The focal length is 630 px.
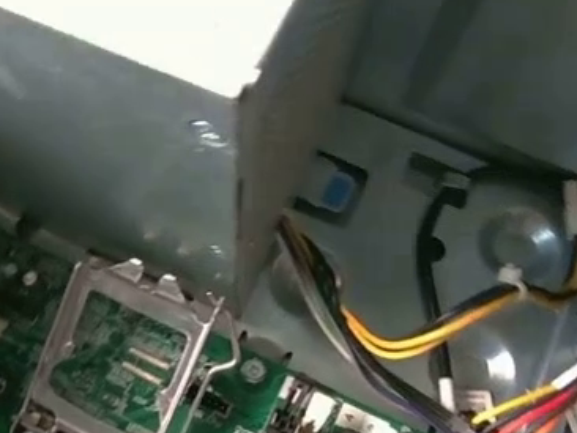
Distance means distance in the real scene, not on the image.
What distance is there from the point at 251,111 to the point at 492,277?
172 millimetres

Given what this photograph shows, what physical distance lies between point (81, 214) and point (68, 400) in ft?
0.218

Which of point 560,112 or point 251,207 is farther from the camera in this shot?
point 560,112

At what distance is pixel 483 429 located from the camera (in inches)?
6.96

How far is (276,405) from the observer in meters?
0.205

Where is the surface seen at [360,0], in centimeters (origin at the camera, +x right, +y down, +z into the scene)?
(1.8, -5.5, 16.6)

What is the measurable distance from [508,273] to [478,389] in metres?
0.064

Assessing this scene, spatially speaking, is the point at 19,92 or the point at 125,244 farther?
the point at 125,244

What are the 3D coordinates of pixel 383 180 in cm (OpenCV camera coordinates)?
(3.6, -1.4, 24.7)

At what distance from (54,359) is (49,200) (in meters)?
0.052

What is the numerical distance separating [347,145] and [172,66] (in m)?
0.171

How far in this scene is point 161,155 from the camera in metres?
0.112

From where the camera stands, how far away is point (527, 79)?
8.01 inches

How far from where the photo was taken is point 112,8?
0.287 ft

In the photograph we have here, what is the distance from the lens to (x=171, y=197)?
13.1 cm

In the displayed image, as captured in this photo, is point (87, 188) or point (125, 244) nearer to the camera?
point (87, 188)

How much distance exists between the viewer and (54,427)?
0.190 metres

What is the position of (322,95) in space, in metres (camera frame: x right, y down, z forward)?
(0.009, -0.033, 0.176)

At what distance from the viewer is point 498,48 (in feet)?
0.645

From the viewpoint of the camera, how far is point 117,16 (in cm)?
8.7

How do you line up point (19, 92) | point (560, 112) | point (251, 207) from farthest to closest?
point (560, 112) → point (251, 207) → point (19, 92)

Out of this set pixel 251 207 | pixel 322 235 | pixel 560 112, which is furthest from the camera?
pixel 322 235

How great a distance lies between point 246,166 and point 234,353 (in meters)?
0.114
